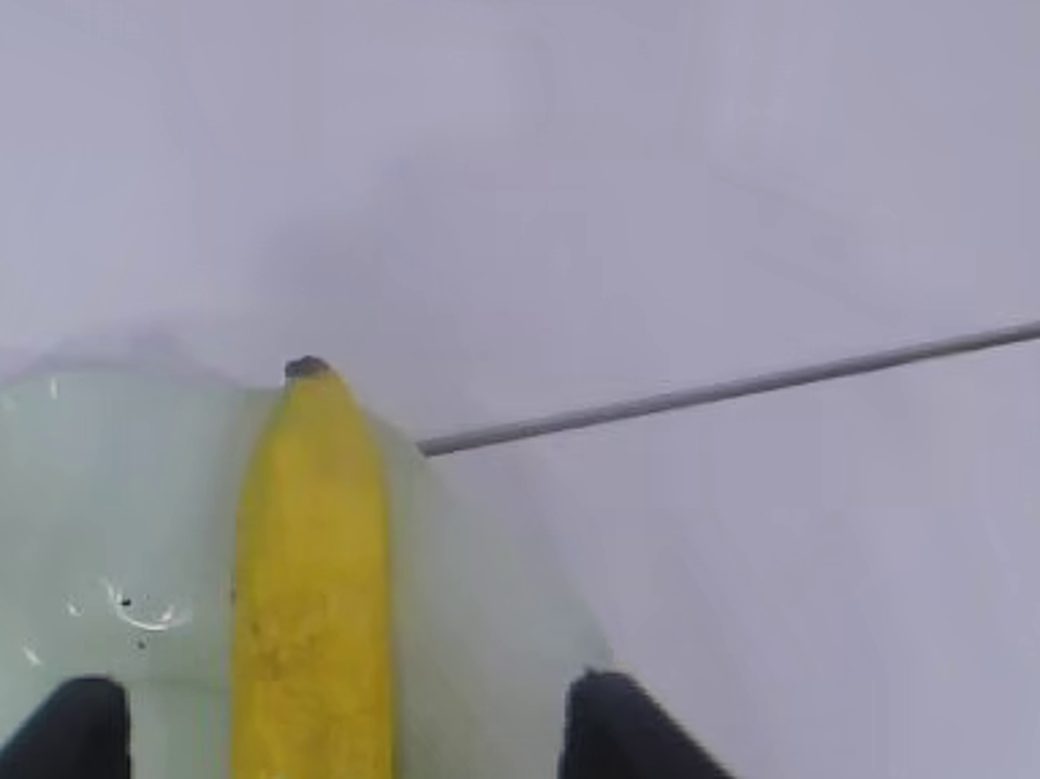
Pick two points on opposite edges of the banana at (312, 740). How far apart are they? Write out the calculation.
True size ≈ 3.7 cm
Edges: (232, 744), (395, 736)
Apparent size = √((395 - 232)² + (744 - 736)²) = 163 px
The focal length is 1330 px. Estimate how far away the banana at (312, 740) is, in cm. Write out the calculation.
Depth = focal length · true size / apparent size = 1330 · 3.7 / 163 = 30.2 cm
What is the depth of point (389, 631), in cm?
31.5
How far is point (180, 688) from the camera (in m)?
0.339
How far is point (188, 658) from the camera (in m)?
0.341
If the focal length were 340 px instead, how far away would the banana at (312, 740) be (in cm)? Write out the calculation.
Depth = focal length · true size / apparent size = 340 · 3.7 / 163 = 7.7 cm
